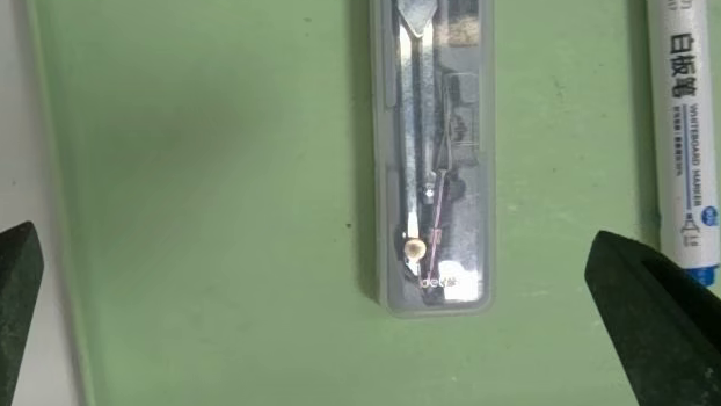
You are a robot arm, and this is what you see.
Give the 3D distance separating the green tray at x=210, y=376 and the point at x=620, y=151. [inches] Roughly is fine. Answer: Straight line: 6 in.
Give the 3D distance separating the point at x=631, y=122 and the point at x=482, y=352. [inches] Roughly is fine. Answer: Straight line: 3 in.
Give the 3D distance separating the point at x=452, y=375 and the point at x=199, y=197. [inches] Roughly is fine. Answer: Straight line: 4 in.
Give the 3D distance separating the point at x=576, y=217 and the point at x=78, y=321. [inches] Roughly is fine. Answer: Straight line: 6 in.
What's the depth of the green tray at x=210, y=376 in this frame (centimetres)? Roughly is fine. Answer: That's 23 cm.
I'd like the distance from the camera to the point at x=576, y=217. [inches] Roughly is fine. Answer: Around 10 in.
